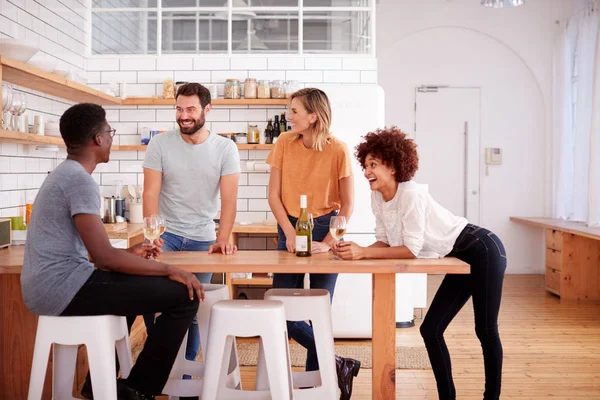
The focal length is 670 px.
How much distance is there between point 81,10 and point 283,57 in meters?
1.67

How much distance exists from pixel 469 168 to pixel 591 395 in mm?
4671

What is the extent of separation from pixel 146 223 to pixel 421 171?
5.65 m

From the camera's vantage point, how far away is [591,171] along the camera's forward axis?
20.6 feet

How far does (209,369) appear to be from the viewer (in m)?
2.64

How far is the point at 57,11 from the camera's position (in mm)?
4879

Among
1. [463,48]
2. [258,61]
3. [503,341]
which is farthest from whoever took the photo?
[463,48]

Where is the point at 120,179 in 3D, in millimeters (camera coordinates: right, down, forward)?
(-1501, -171, 5586)

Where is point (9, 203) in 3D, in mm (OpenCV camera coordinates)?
(-1831, 22, 4211)

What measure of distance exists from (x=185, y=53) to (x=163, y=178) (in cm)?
267

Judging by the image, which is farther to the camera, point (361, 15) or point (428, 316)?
point (361, 15)

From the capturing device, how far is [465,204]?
26.2 ft

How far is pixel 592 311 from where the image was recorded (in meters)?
5.81

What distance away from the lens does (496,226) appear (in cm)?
796

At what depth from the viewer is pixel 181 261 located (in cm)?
273

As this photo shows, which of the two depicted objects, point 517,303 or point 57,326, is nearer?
point 57,326

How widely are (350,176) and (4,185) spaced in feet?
7.40

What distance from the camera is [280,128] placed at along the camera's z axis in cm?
545

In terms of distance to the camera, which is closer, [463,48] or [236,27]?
[236,27]

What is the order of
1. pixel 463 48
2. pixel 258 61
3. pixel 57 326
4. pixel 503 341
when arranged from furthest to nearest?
pixel 463 48, pixel 258 61, pixel 503 341, pixel 57 326

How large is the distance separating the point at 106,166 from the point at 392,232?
134 inches

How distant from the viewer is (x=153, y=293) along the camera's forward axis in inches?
99.5

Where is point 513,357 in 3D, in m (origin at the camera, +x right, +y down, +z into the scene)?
(1.37, 1.01, 4.30)
